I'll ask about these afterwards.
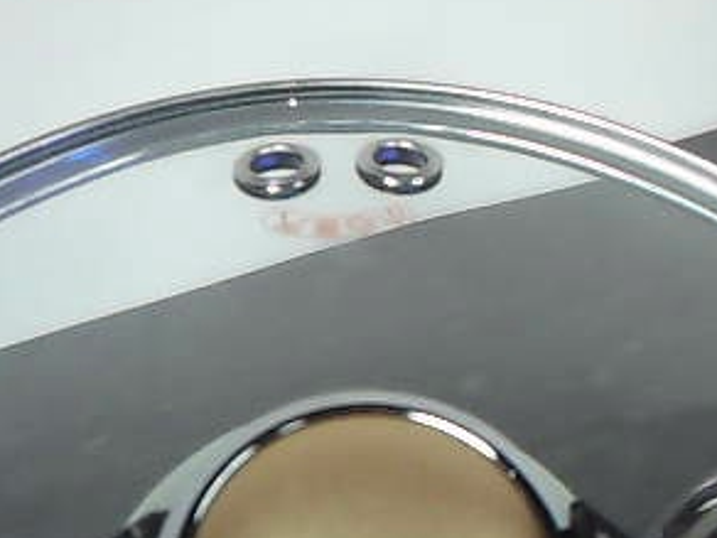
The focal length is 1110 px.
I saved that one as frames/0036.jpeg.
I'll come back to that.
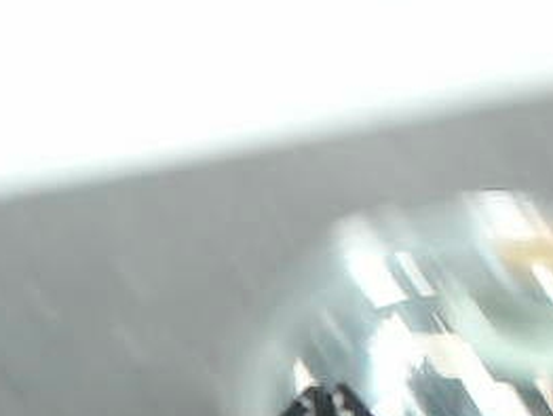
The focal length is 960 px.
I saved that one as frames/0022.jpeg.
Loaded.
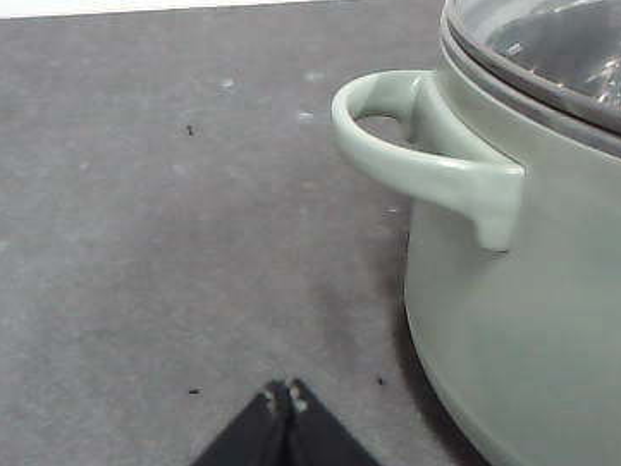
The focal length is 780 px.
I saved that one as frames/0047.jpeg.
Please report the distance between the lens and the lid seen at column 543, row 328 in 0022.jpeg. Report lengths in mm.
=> roughly 322 mm
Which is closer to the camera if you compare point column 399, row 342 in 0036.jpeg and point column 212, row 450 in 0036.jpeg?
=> point column 212, row 450 in 0036.jpeg
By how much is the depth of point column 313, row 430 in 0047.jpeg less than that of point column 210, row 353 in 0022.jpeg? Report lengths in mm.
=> 495 mm
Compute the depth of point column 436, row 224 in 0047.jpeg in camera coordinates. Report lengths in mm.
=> roughly 239 mm
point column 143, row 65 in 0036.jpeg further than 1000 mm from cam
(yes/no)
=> no
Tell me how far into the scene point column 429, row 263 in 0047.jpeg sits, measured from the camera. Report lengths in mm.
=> roughly 251 mm
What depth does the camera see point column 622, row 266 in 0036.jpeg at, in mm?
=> roughly 765 mm
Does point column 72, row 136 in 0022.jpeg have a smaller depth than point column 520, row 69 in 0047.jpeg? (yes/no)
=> no
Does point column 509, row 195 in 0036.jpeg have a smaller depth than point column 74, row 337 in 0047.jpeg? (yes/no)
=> no
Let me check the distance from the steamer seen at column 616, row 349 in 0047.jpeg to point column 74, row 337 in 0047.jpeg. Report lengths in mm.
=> roughly 224 mm
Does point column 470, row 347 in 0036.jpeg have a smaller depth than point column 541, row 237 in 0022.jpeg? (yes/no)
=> no
